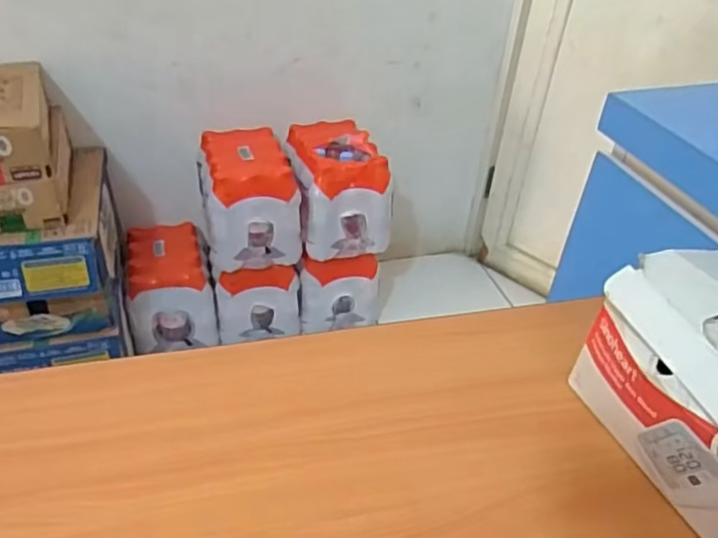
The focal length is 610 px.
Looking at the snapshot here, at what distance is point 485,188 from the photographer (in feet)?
6.086

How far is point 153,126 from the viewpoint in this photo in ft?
5.028

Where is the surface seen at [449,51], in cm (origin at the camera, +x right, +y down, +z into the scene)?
(23.1, -55.9, 168.3)

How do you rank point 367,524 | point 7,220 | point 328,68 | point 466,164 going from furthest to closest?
point 466,164 → point 328,68 → point 7,220 → point 367,524

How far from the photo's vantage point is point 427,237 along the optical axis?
6.398ft

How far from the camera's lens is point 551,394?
49.0cm

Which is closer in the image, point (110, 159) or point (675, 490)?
point (675, 490)

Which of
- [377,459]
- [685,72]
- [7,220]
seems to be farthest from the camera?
[685,72]

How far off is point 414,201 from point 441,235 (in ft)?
0.495

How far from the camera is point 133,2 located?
1.431 metres

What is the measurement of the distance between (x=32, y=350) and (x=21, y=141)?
410 millimetres

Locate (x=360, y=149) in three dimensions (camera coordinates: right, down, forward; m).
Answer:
(0.000, -0.274, 1.476)

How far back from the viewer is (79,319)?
3.876ft

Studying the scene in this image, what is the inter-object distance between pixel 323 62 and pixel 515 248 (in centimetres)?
75.9

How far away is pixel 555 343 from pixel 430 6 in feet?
4.254

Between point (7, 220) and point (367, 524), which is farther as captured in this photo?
point (7, 220)

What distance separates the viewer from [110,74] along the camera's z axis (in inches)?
57.79

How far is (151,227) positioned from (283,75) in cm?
50.8

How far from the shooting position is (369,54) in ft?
5.320

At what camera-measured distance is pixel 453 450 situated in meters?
0.440

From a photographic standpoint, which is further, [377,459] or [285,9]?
[285,9]

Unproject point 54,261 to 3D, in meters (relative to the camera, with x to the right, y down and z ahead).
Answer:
(-0.581, -0.013, 1.141)

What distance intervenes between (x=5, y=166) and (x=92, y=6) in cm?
52.6
